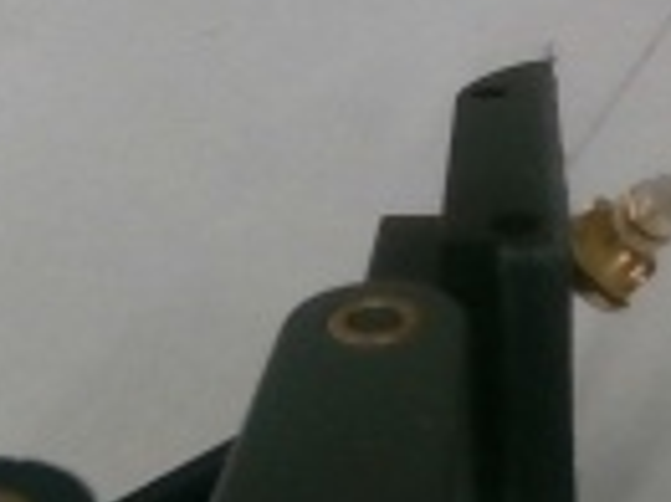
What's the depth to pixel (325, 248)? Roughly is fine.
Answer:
15 cm
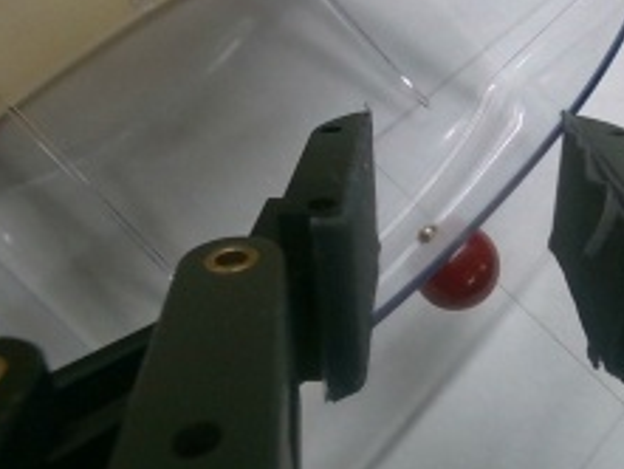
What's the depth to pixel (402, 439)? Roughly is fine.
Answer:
14 cm
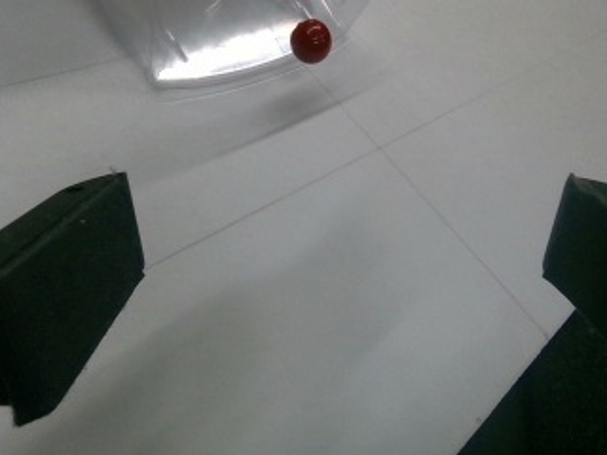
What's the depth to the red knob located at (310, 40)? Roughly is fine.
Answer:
17 cm
